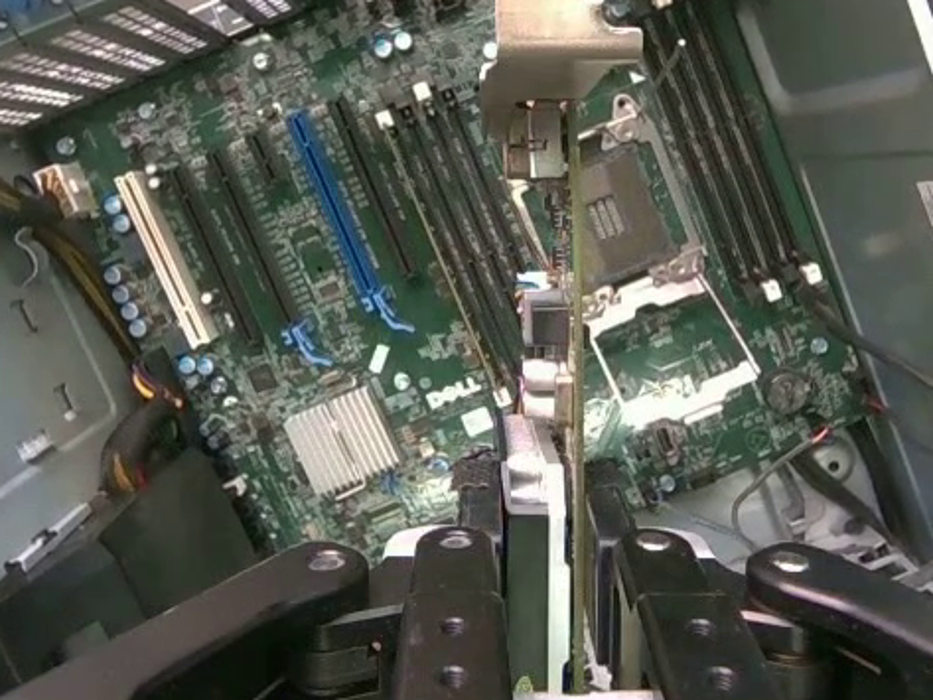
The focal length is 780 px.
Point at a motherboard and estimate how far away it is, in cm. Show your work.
Location: (312, 225)
Edges: (174, 362), (764, 103)
Span in pixels = sqrt((764 - 174)^2 + (362 - 103)^2) = 644 px
Actual span: about 30.7 cm
Depth = focal length * actual span / span in pixels = 780 * 30.7 / 644 = 37.2 cm
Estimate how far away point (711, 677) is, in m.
0.08
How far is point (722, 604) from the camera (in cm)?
9.0
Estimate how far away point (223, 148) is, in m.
0.36
